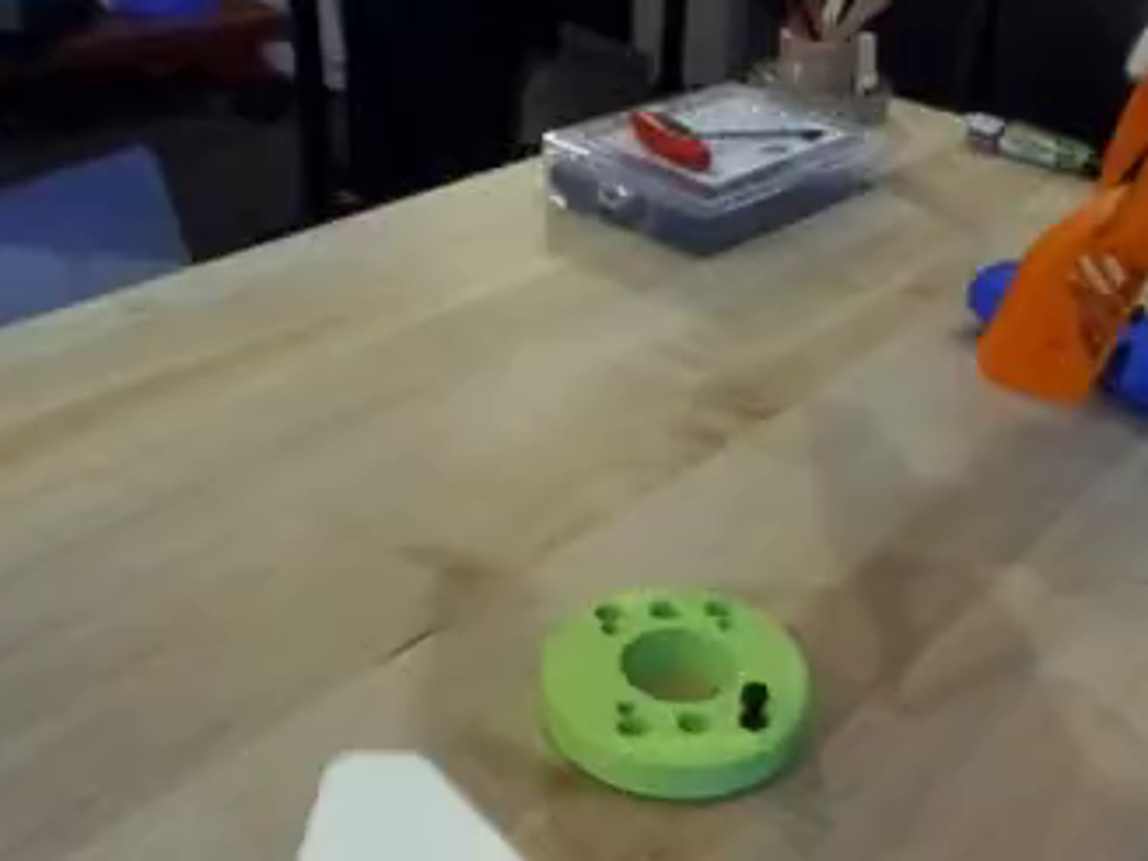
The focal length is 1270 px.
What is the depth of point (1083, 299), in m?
0.44
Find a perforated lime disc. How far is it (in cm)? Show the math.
Location: (673, 666)
Edges: (544, 694), (810, 694)
Apparent span = 810 − 544 = 266 px
Actual span ≈ 8.6 cm
Depth = focal length × actual span ÷ apparent span = 1270 × 8.6 ÷ 266 = 41.1 cm
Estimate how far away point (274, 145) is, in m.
3.29
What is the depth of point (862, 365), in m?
0.65
